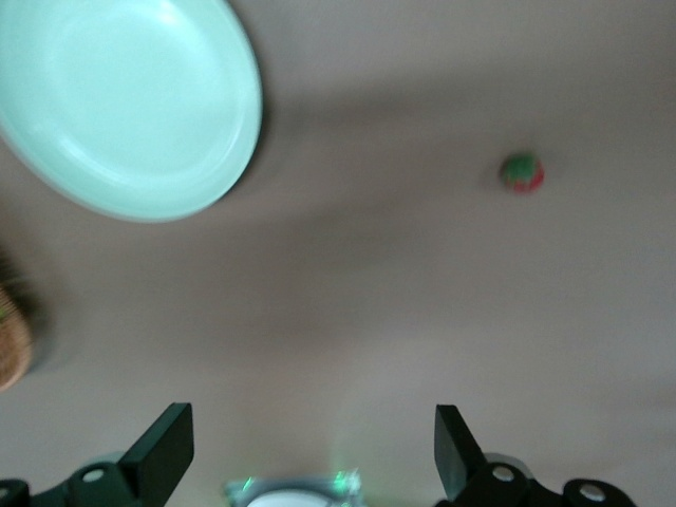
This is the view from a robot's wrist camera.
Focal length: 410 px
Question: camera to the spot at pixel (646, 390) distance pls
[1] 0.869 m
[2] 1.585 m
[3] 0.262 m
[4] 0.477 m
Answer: 4

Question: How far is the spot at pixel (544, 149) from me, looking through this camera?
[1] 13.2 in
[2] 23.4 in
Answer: 1

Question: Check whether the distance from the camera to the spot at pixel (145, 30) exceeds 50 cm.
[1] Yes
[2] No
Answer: 2

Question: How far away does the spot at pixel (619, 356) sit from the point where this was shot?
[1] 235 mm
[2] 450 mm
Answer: 2

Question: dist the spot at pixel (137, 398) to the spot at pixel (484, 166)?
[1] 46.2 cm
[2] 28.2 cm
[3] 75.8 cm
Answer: 1

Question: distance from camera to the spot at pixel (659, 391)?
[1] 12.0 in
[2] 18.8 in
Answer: 2

